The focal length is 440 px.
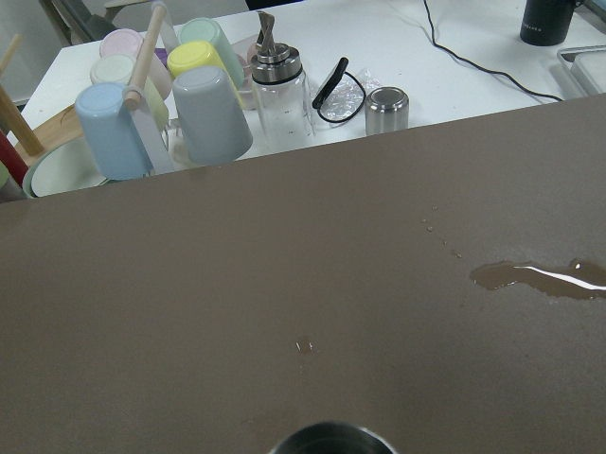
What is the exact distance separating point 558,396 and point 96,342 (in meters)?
0.294

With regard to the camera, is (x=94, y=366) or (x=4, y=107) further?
(x=4, y=107)

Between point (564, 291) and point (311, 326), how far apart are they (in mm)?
167

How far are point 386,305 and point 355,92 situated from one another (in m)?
0.463

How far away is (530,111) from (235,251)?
0.310 m

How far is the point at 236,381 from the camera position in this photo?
0.900 feet

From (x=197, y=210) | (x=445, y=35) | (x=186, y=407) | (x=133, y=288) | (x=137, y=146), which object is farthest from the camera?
(x=445, y=35)

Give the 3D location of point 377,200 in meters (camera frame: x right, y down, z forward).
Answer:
(0.062, -0.024, 0.368)

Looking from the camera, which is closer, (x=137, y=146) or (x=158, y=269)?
(x=158, y=269)

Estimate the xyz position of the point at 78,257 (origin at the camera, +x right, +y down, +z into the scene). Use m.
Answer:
(-0.189, 0.024, 0.369)

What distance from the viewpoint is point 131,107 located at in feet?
1.319

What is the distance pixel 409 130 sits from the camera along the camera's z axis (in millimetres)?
427

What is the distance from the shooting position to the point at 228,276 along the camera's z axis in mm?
333

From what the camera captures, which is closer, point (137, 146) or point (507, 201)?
point (507, 201)

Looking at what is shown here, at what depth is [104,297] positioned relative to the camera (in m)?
0.336

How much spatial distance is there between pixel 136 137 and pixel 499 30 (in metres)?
0.650

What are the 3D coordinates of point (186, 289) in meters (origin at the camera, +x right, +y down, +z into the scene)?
(-0.088, 0.045, 0.330)

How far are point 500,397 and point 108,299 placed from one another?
276 millimetres

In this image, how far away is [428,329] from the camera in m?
0.281

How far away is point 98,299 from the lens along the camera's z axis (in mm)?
335

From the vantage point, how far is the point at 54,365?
0.300 m

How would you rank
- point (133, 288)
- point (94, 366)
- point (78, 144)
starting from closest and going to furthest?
point (94, 366) < point (133, 288) < point (78, 144)

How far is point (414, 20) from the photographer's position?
2.754 feet
